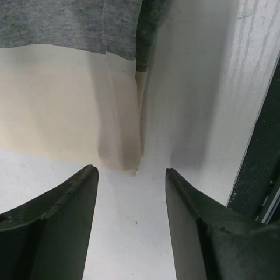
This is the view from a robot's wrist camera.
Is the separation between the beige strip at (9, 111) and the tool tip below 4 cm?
no
